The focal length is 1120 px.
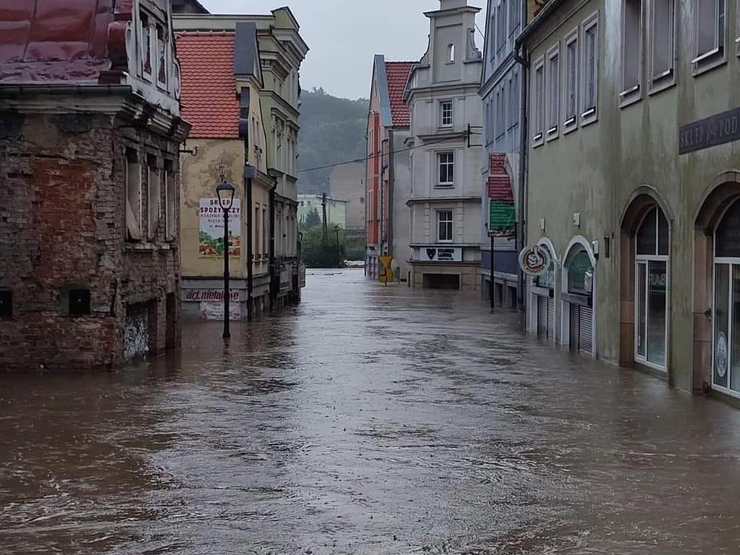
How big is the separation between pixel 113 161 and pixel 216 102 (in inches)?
624

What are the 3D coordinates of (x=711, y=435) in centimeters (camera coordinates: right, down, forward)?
(399, 185, 1307)

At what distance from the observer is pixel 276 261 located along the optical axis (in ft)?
142

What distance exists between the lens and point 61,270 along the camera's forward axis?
64.3ft

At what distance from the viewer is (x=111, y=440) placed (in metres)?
13.0

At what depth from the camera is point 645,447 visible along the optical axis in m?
12.4

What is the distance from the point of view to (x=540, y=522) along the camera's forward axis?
896 centimetres

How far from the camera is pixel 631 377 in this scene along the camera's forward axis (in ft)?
62.8

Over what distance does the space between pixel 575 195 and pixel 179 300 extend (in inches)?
355

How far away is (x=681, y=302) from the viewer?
1691 centimetres

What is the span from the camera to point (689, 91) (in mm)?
16535

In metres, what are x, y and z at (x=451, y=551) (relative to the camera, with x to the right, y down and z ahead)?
(0.59, 1.97, 8.07)

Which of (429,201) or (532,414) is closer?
(532,414)

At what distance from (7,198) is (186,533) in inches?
486

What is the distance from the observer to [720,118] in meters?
15.0

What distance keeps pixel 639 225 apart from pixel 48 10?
37.3ft

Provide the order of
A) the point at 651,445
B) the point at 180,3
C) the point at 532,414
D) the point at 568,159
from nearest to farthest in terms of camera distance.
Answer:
the point at 651,445, the point at 532,414, the point at 568,159, the point at 180,3

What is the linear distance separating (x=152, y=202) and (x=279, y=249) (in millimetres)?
22479

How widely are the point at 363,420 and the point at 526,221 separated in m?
18.7

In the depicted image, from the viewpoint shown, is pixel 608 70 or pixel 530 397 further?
pixel 608 70

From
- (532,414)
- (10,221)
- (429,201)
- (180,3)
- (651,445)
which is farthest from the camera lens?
(429,201)

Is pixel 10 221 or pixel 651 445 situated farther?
pixel 10 221

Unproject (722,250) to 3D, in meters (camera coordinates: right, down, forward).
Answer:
(4.97, -0.38, 15.74)
